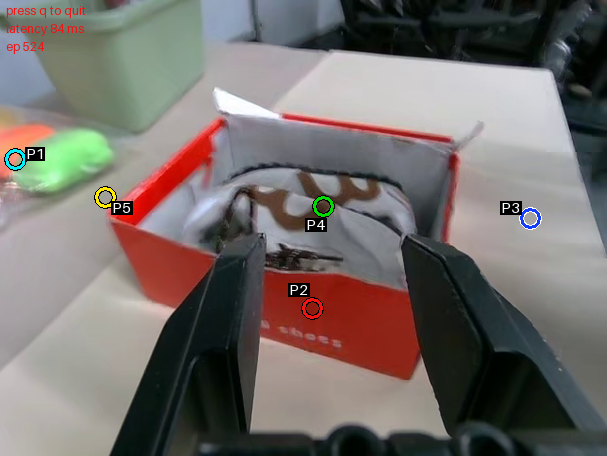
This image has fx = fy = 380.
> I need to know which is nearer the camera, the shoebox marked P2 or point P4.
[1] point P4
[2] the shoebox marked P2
2
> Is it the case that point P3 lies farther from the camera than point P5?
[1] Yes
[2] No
2
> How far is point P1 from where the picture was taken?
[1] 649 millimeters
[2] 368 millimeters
2
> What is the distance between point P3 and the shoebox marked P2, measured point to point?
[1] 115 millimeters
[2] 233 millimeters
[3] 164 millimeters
2
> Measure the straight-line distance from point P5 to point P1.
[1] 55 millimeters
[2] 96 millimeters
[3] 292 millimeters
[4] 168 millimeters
2
